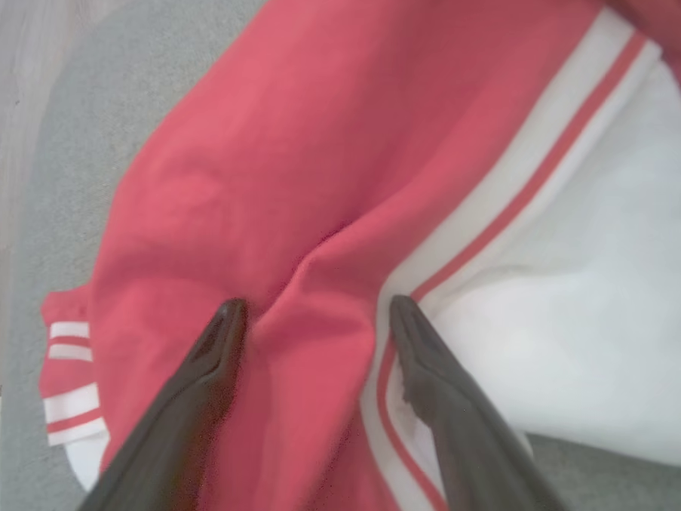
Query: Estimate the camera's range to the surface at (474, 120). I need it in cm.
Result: That's 8.6 centimetres.
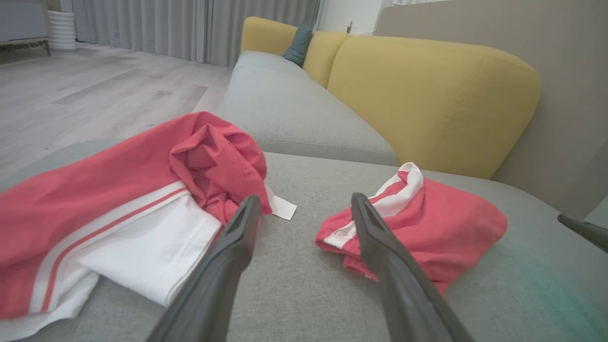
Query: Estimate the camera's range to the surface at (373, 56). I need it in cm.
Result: That's 103.9 centimetres.
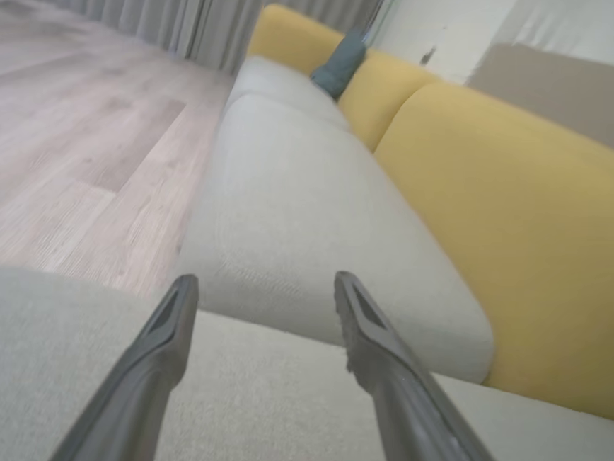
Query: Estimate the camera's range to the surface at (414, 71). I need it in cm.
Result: That's 159.8 centimetres.
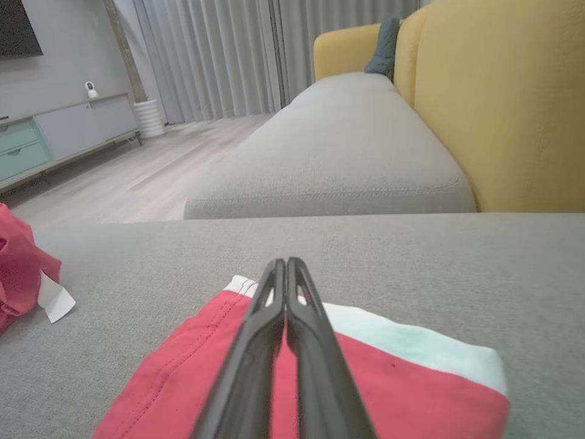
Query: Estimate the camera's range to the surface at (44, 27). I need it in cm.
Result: That's 237.0 centimetres.
